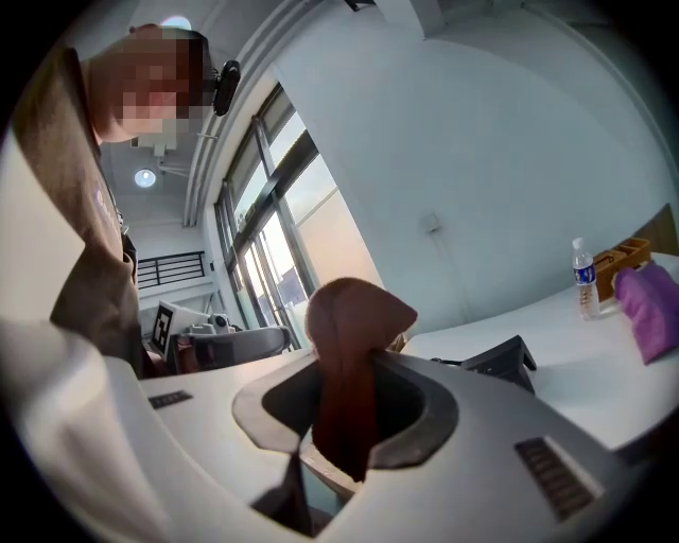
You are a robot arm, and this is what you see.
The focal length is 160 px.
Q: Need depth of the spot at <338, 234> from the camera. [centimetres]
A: approx. 143 cm
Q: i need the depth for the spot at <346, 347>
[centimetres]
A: approx. 9 cm
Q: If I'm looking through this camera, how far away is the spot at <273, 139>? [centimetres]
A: approx. 201 cm
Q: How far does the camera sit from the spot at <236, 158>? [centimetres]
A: approx. 280 cm
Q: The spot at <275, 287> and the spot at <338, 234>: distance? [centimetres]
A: approx. 127 cm
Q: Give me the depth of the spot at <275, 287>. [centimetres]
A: approx. 212 cm
